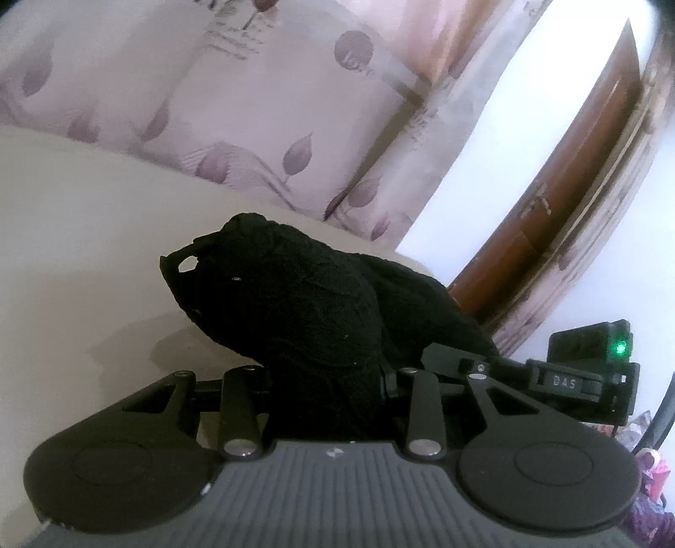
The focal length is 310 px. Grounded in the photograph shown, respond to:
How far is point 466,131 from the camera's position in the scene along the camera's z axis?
67.4 cm

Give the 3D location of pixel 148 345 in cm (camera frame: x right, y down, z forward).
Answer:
(-12.1, 4.0, 17.8)

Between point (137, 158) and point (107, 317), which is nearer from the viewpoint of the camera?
point (107, 317)

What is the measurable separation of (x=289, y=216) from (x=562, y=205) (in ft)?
4.505

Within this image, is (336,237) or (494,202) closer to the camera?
(336,237)

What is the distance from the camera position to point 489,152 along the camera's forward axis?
81.6cm

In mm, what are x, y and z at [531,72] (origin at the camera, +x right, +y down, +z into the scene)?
(622, -672, 683)

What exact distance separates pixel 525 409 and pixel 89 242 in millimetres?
299

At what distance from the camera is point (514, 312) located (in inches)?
51.85

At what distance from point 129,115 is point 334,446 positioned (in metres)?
0.546

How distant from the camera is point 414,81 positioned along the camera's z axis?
55.2 centimetres

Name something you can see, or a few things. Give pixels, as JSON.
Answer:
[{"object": "small black knit garment", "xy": [304, 312]}]

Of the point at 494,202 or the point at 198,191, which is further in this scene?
the point at 494,202

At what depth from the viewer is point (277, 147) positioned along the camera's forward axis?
0.542 m

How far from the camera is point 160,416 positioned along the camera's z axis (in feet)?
0.215

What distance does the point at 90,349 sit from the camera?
0.143 metres

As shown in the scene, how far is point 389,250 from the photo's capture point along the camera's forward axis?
0.856 metres

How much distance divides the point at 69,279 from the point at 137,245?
0.086m
